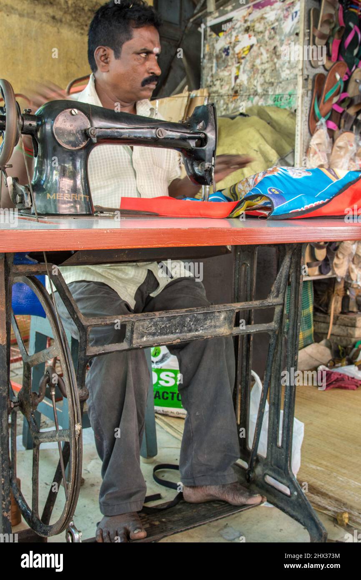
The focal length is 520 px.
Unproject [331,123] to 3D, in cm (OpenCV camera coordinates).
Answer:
(96, -105, 330)

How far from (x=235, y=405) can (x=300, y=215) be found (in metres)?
0.81

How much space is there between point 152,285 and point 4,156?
0.77 meters

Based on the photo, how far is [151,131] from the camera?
1.49 metres

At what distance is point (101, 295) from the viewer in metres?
1.62

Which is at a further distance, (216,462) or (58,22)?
(58,22)

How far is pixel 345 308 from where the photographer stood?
376cm

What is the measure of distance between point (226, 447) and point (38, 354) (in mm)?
782

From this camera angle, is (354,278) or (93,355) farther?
(354,278)

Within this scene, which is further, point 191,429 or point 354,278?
point 354,278

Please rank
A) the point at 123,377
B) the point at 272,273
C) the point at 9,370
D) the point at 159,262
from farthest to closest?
the point at 272,273 > the point at 159,262 > the point at 123,377 > the point at 9,370

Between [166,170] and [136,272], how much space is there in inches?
21.6

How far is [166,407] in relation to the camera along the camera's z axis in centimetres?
270

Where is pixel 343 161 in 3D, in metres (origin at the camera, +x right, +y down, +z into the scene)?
(1.01, -0.80, 3.24)

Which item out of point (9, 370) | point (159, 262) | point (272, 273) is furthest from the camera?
point (272, 273)

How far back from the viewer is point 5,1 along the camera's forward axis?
3.13m

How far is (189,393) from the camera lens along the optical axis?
1730 mm

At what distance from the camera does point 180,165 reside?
2178 millimetres

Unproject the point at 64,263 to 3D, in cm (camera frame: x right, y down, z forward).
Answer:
(-28, -6, 126)

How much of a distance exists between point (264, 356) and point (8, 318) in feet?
6.81

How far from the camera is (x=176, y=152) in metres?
2.14

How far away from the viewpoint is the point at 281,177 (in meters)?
1.65

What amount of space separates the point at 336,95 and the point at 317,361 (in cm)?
174
